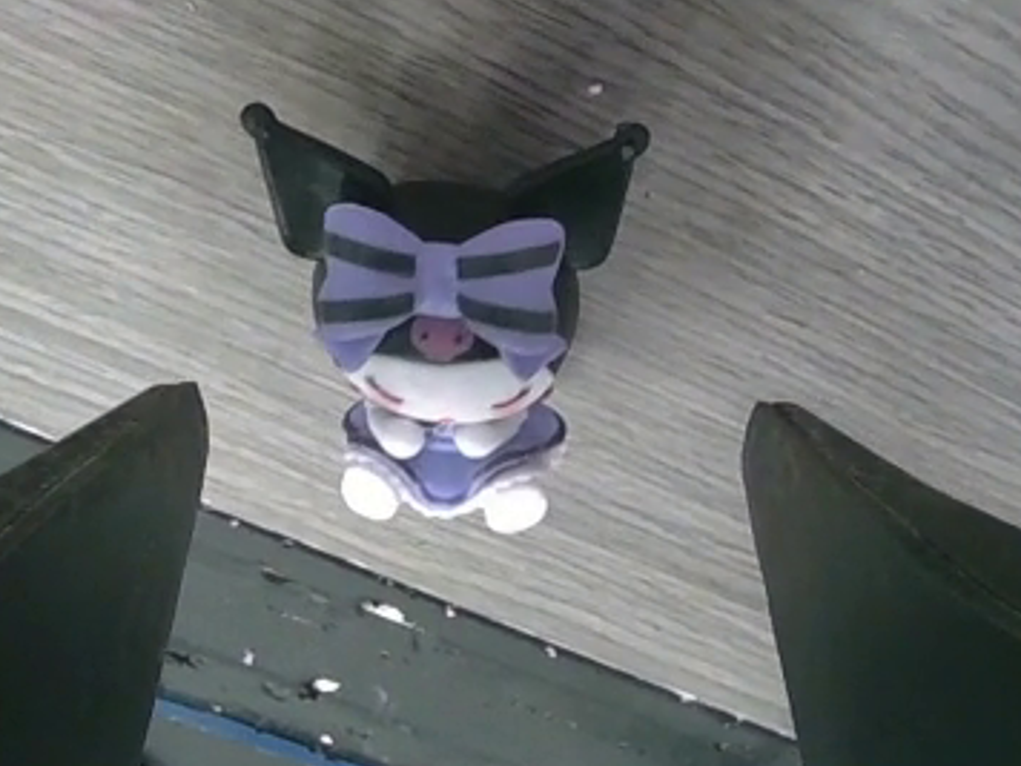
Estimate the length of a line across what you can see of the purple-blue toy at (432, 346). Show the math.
Physical size ≈ 4.8 cm
Edge pixels: (424, 510), (441, 181)
Apparent size = √((441 - 424)² + (510 - 181)²) = 329 px
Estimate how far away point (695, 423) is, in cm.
18.7
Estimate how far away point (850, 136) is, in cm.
15.5
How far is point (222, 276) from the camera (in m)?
0.178
